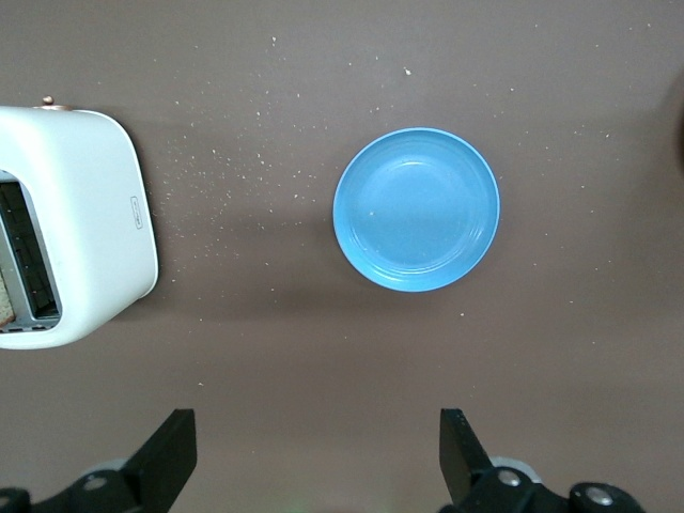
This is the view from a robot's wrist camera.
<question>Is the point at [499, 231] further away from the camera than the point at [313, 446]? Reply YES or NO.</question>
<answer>NO</answer>
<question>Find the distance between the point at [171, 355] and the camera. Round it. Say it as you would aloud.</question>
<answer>Fifty-eight centimetres</answer>
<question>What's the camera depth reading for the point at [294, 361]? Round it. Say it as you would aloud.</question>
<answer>Fifty-eight centimetres</answer>
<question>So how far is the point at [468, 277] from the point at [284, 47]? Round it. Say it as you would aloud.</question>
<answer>Thirty-six centimetres</answer>
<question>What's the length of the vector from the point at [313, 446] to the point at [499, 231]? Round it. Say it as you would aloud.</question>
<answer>Forty-one centimetres</answer>
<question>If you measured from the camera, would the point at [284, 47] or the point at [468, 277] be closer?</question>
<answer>The point at [284, 47]</answer>
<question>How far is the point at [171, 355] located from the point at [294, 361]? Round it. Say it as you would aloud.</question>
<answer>Seventeen centimetres</answer>
